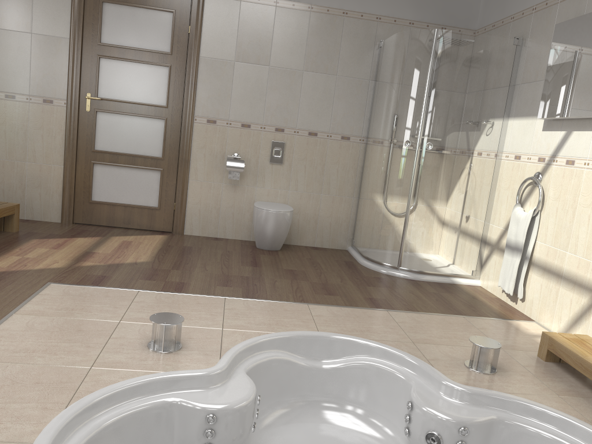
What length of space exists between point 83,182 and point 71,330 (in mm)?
2474

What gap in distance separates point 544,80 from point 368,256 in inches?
73.0

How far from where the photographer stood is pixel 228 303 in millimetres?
2954

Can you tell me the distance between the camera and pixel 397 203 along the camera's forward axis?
13.3 feet

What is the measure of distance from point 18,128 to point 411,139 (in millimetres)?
3275

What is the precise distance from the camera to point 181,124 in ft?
14.8

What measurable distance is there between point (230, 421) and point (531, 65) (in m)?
3.21

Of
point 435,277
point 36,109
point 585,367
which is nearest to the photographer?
point 585,367

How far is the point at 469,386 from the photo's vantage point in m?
2.21

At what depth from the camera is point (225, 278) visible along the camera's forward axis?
345cm

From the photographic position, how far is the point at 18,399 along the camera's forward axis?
1740 mm

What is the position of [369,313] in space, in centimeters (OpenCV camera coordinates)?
(44, 55, 309)

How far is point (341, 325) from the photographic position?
2830mm

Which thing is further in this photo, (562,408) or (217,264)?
(217,264)

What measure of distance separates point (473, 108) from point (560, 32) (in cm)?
79

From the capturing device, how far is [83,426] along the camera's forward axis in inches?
67.2

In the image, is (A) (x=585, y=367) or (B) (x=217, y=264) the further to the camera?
(B) (x=217, y=264)

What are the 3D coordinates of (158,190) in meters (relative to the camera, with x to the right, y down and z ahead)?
(-1.23, -0.28, 4.61)

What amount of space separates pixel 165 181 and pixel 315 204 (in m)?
1.37

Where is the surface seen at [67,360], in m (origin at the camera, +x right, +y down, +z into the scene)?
(-0.91, 0.55, 2.05)

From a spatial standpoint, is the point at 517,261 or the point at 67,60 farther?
the point at 67,60

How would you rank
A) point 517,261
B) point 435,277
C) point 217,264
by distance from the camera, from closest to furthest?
1. point 517,261
2. point 217,264
3. point 435,277

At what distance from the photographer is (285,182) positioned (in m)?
4.69
